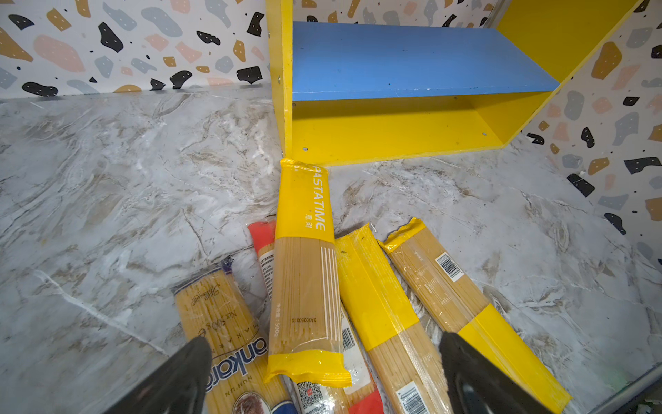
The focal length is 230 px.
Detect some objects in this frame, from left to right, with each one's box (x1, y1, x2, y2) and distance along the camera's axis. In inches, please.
- yellow pasta package: [173, 262, 297, 414], 10.9 in
- yellow pasta package: [248, 220, 383, 414], 10.1 in
- yellow pasta package: [265, 159, 352, 388], 9.7 in
- yellow and blue shelf: [267, 0, 636, 165], 13.0 in
- yellow pasta package: [336, 225, 452, 414], 10.9 in
- yellow pasta package: [380, 217, 571, 414], 12.7 in

